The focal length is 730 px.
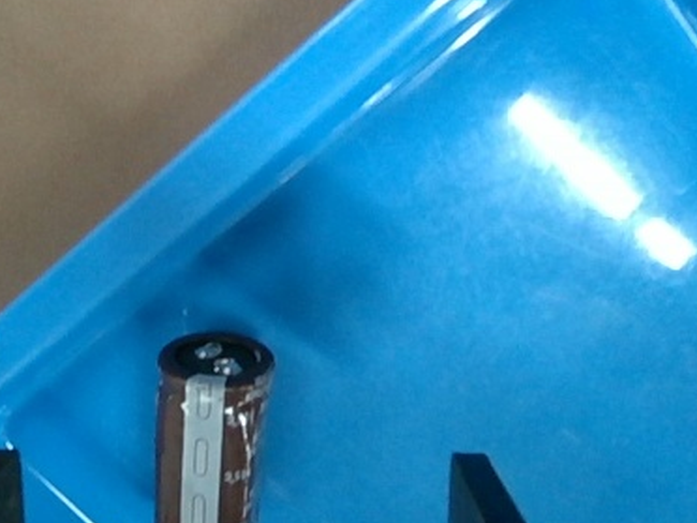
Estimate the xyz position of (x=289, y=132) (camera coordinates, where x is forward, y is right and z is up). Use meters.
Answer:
(0.152, -0.013, 0.027)

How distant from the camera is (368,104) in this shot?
176mm

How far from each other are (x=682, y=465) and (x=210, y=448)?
13.3 cm

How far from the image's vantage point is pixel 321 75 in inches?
5.83

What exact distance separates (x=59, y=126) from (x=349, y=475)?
0.125 m

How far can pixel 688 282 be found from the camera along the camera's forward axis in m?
0.197

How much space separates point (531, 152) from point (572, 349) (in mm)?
56

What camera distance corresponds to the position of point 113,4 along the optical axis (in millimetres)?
170

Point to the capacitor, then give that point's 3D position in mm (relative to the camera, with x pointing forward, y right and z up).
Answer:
(214, 460), at (177, -33, -48)

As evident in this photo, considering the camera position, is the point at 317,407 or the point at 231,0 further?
the point at 317,407

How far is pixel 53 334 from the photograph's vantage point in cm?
16.5

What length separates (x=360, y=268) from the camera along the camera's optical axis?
0.628ft

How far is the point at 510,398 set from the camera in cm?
20.6

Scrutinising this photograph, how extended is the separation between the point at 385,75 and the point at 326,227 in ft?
0.150

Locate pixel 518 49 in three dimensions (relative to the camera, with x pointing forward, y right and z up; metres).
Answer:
(0.175, 0.040, 0.051)

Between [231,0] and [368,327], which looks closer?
[231,0]

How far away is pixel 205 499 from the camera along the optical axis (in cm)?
18.1
